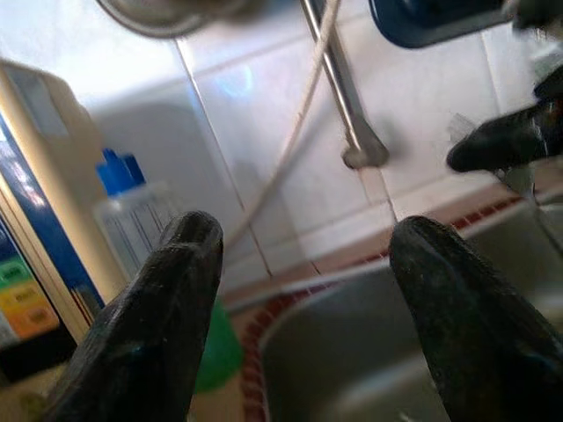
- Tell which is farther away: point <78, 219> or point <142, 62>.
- Point <142, 62>.
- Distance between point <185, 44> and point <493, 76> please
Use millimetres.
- About 421 mm.
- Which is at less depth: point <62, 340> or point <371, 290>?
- Point <62, 340>.
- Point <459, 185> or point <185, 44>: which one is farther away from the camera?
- Point <459, 185>.
